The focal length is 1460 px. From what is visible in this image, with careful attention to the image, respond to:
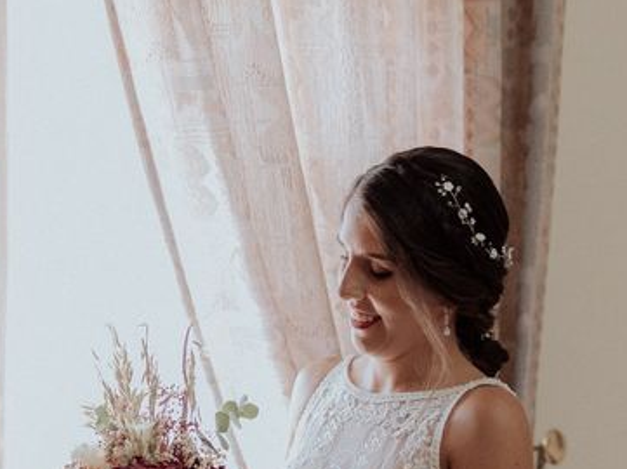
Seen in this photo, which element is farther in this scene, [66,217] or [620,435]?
[620,435]

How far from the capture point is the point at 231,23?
2.36m

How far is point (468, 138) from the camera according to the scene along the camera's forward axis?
2722mm

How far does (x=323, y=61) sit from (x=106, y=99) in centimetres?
38

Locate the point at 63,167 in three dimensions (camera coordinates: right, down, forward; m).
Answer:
(-0.41, -0.11, 2.39)

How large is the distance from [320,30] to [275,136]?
8.6 inches

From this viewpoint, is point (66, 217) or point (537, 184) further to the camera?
point (537, 184)

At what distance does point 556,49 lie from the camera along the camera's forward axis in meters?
2.83

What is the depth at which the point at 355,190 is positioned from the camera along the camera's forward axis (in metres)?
2.22

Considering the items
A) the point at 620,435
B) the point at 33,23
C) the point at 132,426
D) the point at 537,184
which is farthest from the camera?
the point at 620,435

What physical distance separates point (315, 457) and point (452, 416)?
0.80 feet

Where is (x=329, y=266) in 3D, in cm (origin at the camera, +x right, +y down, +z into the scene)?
(3, 6, 253)

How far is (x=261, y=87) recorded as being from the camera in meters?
2.39

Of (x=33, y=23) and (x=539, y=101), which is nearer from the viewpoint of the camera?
(x=33, y=23)

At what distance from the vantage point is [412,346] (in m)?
2.27

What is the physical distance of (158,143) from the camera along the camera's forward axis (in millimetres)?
2334

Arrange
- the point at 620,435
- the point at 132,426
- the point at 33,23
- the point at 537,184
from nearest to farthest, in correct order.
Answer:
the point at 132,426
the point at 33,23
the point at 537,184
the point at 620,435

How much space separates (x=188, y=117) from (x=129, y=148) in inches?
6.9

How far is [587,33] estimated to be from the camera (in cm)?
323

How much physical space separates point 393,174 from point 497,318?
72cm

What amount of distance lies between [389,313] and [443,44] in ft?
2.14

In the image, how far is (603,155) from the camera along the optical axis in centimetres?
329

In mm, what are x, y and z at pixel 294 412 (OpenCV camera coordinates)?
(-32, 295, 2419)
